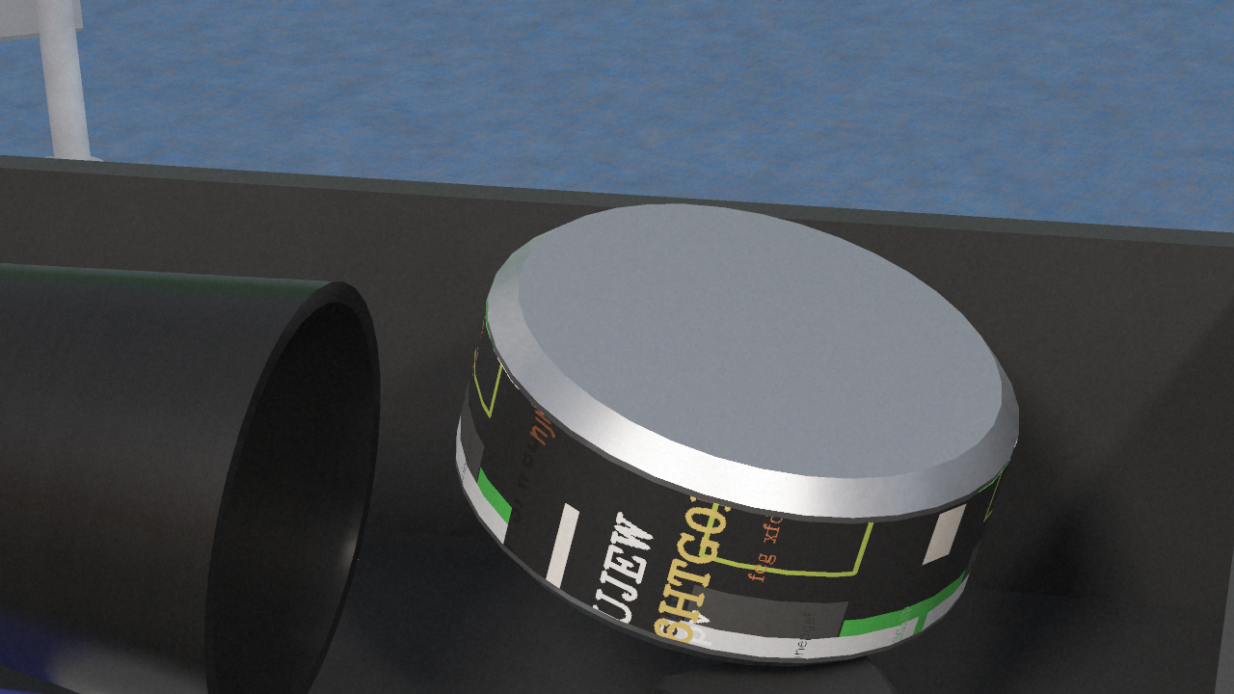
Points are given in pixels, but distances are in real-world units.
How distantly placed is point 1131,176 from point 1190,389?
289.1 centimetres

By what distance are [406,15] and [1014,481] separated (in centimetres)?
365.2

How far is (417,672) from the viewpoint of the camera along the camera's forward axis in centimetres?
47.6

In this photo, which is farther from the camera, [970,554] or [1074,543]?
[1074,543]

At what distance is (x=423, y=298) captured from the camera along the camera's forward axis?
50.5 cm

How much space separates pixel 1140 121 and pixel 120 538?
3249 mm

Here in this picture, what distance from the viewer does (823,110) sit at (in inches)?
141.12

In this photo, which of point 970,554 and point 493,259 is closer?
point 970,554

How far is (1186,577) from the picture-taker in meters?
0.485

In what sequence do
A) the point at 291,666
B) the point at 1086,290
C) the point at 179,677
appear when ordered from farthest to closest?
1. the point at 1086,290
2. the point at 291,666
3. the point at 179,677

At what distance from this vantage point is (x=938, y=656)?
0.474m

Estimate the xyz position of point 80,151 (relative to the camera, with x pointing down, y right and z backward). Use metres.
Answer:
(-0.153, -0.420, -2.065)

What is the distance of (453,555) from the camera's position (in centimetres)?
51.7

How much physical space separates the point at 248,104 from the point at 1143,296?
3.301 m

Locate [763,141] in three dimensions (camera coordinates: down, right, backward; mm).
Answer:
(-271, 192, -3475)

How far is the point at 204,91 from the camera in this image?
3758mm

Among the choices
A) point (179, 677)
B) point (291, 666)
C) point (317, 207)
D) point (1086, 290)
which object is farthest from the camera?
point (317, 207)

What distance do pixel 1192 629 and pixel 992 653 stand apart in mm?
38

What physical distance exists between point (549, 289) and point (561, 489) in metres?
0.036

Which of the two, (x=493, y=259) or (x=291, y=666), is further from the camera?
(x=493, y=259)

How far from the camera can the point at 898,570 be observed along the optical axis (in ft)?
1.272

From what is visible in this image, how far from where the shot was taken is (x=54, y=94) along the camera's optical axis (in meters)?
2.044

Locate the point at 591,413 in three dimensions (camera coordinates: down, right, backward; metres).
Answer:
(0.010, -0.004, -0.381)
